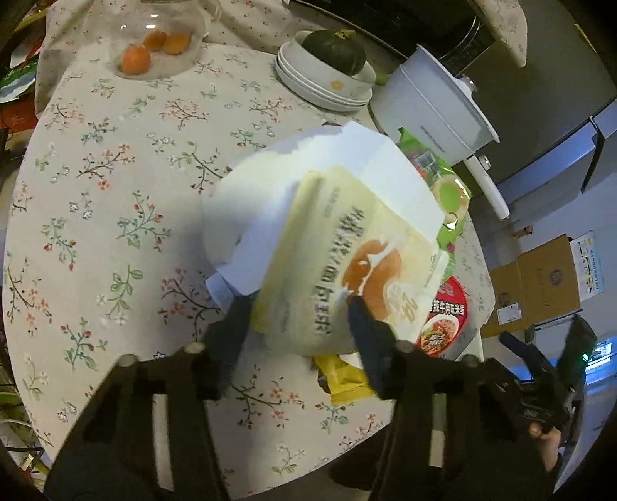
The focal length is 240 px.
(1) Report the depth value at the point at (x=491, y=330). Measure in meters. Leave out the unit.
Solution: 0.793
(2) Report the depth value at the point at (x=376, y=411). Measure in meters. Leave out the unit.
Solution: 0.188
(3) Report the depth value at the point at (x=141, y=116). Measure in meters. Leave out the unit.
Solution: 0.183
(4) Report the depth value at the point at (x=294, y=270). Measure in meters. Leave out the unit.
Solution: 0.104
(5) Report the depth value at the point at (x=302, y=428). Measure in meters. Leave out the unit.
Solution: 0.154
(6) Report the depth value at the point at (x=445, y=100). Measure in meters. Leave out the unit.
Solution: 0.262
